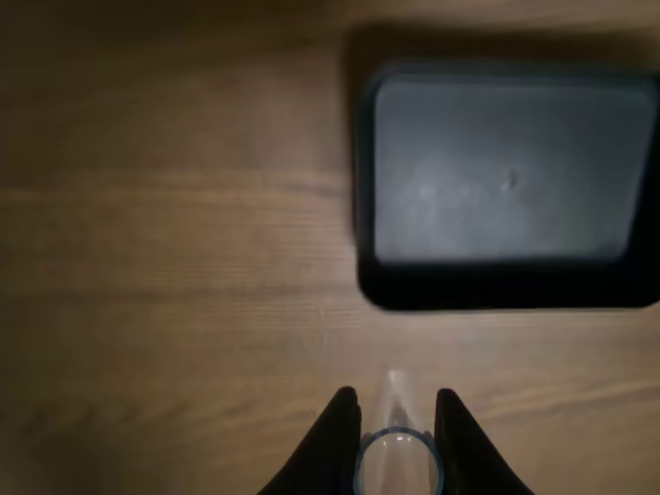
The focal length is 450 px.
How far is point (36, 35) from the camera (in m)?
0.226
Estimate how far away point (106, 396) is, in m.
0.307
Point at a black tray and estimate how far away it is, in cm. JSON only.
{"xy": [531, 162], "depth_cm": 26.5}
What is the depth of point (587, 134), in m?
0.260
